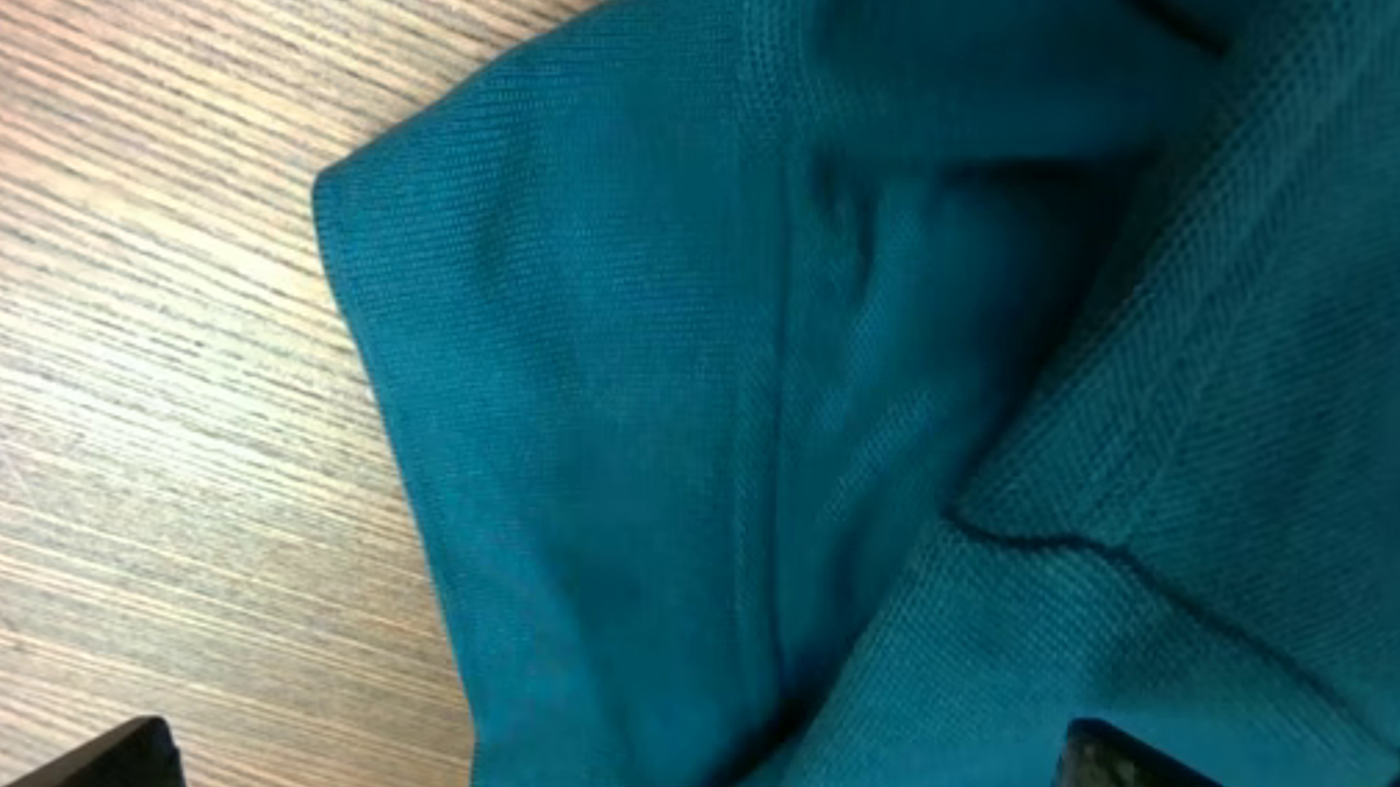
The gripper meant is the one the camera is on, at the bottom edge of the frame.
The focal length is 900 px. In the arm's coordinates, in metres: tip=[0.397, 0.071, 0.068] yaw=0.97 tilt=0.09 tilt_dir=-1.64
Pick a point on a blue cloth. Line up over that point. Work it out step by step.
Blue cloth: pixel (921, 286)
Spot straight below the gripper: (653, 430)
Gap right in the image ≈ 0.042 m
Gap up in the image ≈ 0.029 m
Image right, in the arm's axes = (cos(yaw), sin(yaw)) = (cos(0.97), sin(0.97)) = (0.565, 0.825)
Image up, in the arm's axes = (-sin(yaw), cos(yaw)) = (-0.825, 0.565)
Move = gap right × image right + gap up × image up = 0.042 × (0.565, 0.825) + 0.029 × (-0.825, 0.565) = (0.000, 0.051) m
Target = tip + move = (0.397, 0.071) + (0.000, 0.051) = (0.397, 0.122) m
Length of the move = √(0.000² + 0.051²) = 0.051 m
Already lined up (within 0.02 m)? 0.051 ≥ 0.02, so no
